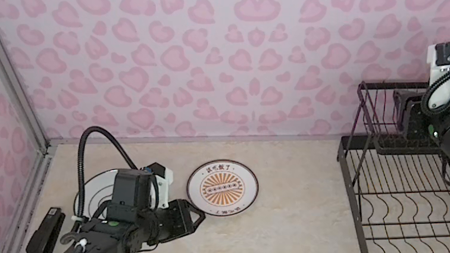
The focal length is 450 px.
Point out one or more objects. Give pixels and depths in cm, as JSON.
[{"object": "black stapler", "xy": [54, 218], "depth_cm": 104.6}]
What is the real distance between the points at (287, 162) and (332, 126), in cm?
18.6
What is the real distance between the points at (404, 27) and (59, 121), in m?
0.913
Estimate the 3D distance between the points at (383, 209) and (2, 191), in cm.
92.2
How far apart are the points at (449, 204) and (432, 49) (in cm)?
55.0
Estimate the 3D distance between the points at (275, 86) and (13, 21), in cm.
62.5
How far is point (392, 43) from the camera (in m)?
1.013
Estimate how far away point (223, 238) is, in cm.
104.1
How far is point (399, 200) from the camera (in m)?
1.069
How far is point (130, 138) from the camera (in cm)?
127.8
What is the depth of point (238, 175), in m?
1.143
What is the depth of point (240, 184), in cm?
112.7
